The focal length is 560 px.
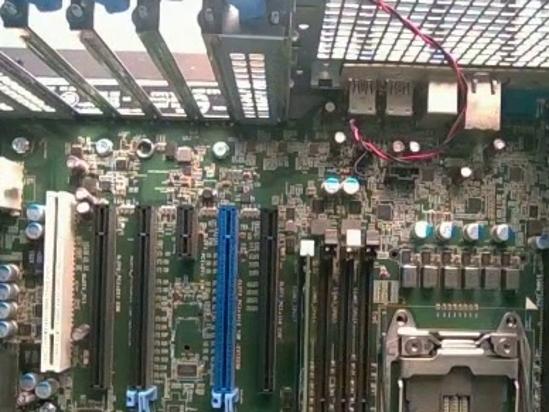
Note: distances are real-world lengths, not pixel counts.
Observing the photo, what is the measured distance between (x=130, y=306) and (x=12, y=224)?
7.3 cm

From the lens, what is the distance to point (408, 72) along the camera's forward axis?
0.260m

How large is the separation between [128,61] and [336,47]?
8.5 cm

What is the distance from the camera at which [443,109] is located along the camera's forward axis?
259 mm

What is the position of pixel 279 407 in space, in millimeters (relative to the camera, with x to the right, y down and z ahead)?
(3, 101, 272)

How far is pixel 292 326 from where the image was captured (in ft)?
0.906

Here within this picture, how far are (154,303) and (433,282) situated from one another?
0.139 metres

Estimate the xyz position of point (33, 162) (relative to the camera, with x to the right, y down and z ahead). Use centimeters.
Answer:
(-12.1, -2.2, 28.8)

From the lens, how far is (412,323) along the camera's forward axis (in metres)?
0.275

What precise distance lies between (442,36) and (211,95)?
0.098 metres

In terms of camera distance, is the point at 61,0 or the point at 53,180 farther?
the point at 53,180

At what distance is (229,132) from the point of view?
28.9 cm

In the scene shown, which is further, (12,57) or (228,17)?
(12,57)

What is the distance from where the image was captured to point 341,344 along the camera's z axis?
0.273 metres

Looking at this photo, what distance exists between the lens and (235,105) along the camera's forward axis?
25.4 centimetres

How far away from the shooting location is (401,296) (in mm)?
277

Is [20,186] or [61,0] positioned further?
[20,186]
